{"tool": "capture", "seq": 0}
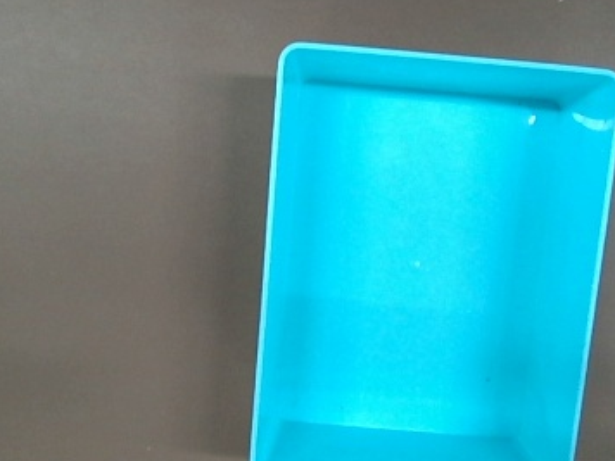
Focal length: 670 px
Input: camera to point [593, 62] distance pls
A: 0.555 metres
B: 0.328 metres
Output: A: 0.555 metres
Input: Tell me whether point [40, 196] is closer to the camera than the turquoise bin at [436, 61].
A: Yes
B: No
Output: B: No
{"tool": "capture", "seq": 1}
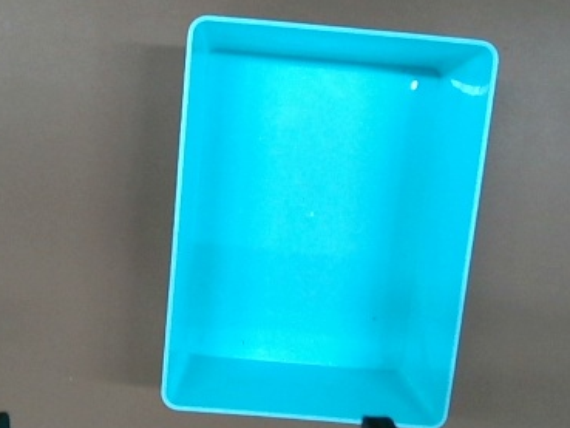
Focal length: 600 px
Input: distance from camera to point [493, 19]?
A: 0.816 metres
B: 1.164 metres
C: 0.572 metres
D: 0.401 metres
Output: C: 0.572 metres
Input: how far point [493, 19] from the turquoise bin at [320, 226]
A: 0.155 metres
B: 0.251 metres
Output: B: 0.251 metres
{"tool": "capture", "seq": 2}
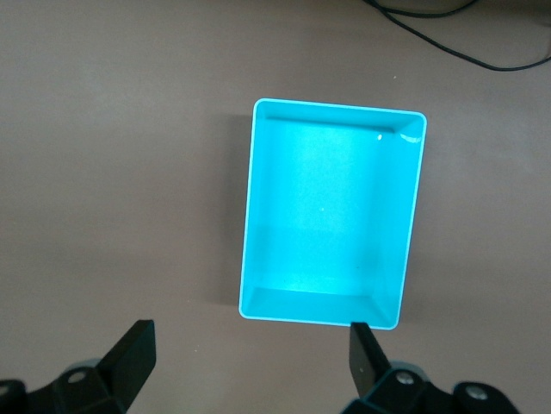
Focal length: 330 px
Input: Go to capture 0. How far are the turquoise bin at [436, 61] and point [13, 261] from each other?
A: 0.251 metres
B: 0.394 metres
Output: B: 0.394 metres
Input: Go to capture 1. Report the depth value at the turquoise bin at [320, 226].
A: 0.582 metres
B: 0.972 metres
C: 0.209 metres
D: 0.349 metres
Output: A: 0.582 metres
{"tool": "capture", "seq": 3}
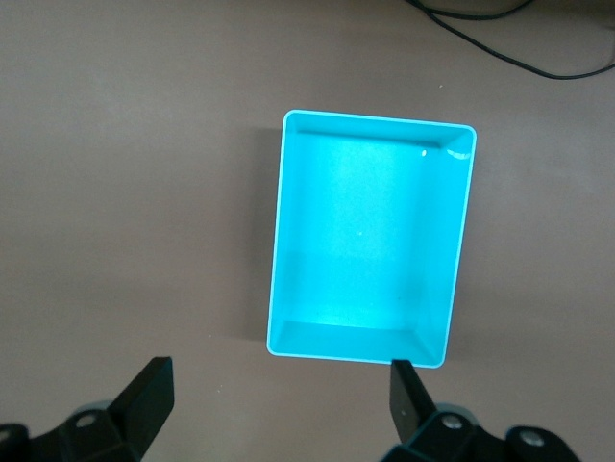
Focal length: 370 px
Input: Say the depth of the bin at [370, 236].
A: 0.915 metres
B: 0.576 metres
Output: B: 0.576 metres
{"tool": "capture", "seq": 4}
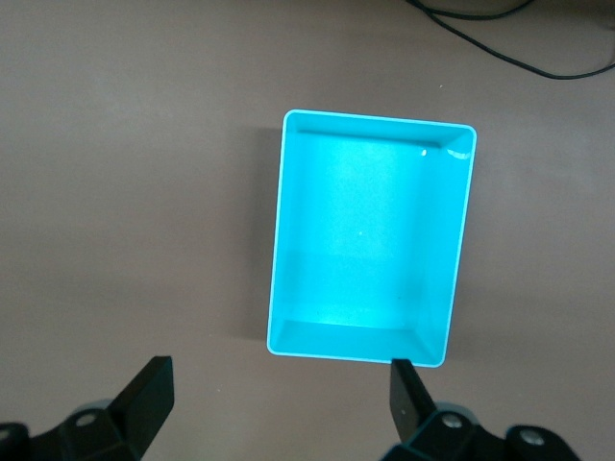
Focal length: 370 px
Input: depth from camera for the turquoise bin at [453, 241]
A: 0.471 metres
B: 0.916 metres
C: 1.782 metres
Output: A: 0.471 metres
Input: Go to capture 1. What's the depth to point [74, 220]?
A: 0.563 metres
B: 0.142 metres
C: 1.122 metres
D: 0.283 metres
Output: A: 0.563 metres
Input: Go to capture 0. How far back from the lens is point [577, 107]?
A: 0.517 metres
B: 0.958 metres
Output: A: 0.517 metres
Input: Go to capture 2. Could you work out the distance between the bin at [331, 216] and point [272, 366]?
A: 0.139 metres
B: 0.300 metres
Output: B: 0.300 metres
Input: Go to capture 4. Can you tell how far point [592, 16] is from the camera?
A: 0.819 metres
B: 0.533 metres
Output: B: 0.533 metres
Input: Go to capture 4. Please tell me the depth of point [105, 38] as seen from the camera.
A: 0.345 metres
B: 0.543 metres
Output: B: 0.543 metres
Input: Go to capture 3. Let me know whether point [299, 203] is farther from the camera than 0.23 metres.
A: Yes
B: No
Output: A: Yes
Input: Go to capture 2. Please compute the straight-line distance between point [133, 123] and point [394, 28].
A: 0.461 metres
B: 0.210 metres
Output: A: 0.461 metres
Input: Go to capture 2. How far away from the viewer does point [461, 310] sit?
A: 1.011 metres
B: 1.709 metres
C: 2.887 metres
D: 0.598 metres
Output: D: 0.598 metres
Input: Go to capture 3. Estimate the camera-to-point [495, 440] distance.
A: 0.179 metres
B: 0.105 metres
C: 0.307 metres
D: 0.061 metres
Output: B: 0.105 metres
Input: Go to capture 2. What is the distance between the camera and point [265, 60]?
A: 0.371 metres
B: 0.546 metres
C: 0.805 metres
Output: B: 0.546 metres
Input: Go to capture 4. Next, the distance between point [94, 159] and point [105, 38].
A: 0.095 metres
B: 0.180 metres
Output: B: 0.180 metres
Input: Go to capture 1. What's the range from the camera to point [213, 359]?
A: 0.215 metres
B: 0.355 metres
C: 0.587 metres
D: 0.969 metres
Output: C: 0.587 metres
